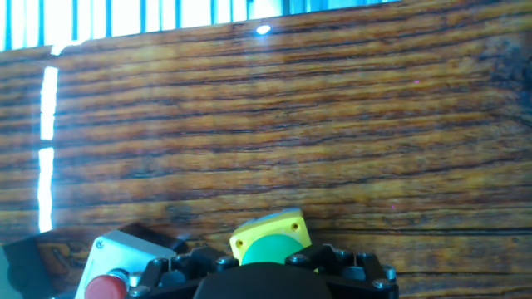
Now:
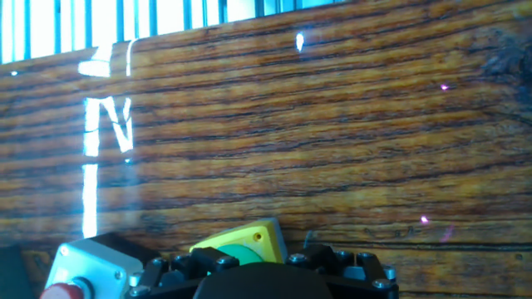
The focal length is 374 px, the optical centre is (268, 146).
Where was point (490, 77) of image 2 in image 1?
[497, 83]
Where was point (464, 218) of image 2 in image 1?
[470, 208]
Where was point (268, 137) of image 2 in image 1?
[292, 132]
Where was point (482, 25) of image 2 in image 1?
[493, 35]
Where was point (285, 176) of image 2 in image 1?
[309, 169]
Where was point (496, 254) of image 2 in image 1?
[496, 239]
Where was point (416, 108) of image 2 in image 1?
[431, 108]
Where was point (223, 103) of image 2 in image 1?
[248, 98]
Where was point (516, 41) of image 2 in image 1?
[521, 51]
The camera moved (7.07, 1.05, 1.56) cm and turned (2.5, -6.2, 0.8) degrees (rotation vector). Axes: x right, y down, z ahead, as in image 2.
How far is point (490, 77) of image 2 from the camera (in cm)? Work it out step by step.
In image 1: (497, 83)
Lens distortion: small
Corrected for the turn = (497, 83) rotated by (-2.5, 6.2, -0.8) degrees = (554, 92)
Shift in x = 554 - 490 = 64 px
Pixels from centre = 554 - 268 = 286 px
Depth = (focal length * move right - pixels from centre * move ahead) / shift = (374 * 7.07 - 286 * 1.56) / 64 = (2644.18 - 446.16) / 64 = 2198.02 / 64 = 34.3 cm
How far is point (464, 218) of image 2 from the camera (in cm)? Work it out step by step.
In image 1: (470, 208)
Lens distortion: small
Corrected for the turn = (470, 208) rotated by (-2.5, 6.2, -0.8) degrees = (529, 226)
Shift in x = 529 - 464 = 65 px
Pixels from centre = 529 - 268 = 261 px
Depth = (focal length * move right - pixels from centre * move ahead) / shift = (374 * 7.07 - 261 * 1.56) / 65 = (2644.18 - 407.16) / 65 = 2237.02 / 65 = 34.4 cm
